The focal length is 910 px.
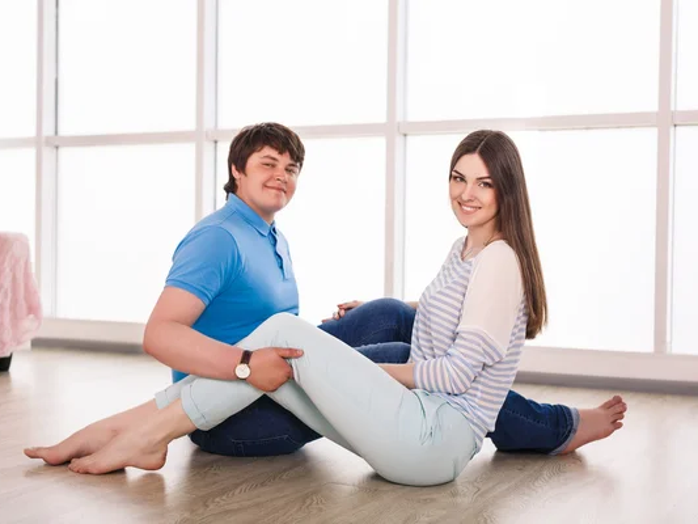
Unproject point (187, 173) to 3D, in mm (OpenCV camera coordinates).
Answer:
(-840, -461, 4787)

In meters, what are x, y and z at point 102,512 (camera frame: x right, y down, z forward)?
(-0.49, 0.50, 1.82)

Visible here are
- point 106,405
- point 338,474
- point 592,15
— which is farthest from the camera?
point 592,15

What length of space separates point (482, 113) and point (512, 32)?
1.24 feet

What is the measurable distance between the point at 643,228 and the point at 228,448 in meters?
2.26

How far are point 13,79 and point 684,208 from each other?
372cm

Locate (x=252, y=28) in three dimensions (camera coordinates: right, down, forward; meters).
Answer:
(-0.49, -1.19, 4.68)

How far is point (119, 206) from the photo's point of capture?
4992 millimetres

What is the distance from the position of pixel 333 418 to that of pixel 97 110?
3594mm

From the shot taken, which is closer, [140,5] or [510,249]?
[510,249]

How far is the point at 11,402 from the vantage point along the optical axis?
3.15 m

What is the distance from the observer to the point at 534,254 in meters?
1.95

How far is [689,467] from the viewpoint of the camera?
2341 millimetres

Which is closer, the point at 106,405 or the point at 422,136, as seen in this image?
the point at 106,405

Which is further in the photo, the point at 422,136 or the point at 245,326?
the point at 422,136

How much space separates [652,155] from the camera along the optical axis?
3831mm

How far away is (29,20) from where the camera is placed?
5.22m

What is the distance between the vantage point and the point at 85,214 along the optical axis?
16.7 ft

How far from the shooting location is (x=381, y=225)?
433 centimetres

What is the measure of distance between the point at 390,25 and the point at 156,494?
9.16 ft

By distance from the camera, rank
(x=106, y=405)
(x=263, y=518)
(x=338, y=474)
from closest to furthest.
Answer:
(x=263, y=518)
(x=338, y=474)
(x=106, y=405)

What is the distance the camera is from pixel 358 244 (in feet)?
14.4

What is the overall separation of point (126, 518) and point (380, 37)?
3055 mm
